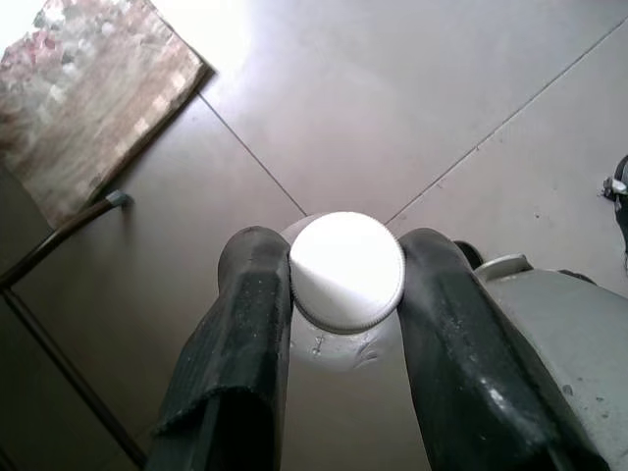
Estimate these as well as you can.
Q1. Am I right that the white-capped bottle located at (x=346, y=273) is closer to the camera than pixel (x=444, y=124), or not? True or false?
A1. true

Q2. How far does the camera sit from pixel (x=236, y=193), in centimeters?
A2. roughly 66.7cm

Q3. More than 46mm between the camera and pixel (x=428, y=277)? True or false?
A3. true

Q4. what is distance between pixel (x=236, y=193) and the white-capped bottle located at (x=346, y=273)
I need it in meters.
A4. roughly 0.602m

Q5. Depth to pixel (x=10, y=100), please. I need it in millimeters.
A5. roughly 725mm

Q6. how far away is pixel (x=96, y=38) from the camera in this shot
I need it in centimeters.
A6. roughly 67.0cm

